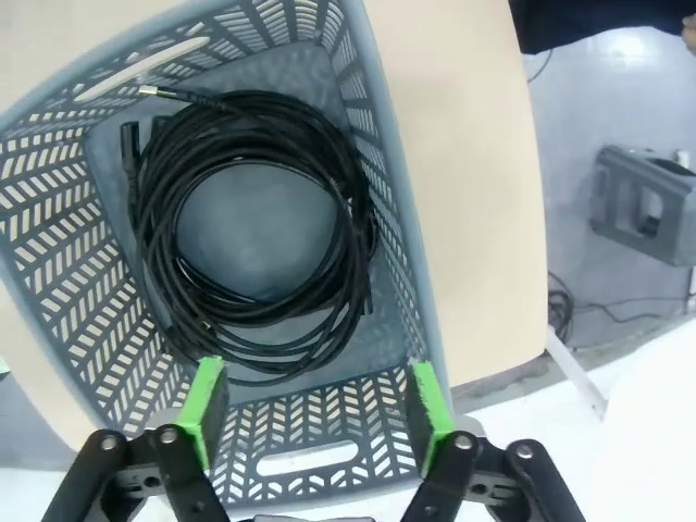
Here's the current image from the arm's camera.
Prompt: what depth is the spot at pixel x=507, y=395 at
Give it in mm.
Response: 1472

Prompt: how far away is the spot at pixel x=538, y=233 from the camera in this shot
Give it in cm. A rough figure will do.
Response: 31

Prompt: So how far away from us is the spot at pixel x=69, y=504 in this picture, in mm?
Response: 64

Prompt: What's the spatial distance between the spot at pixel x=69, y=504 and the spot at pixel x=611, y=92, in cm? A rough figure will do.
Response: 151

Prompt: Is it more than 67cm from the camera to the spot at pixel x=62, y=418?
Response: No

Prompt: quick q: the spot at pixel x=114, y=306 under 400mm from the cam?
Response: Yes

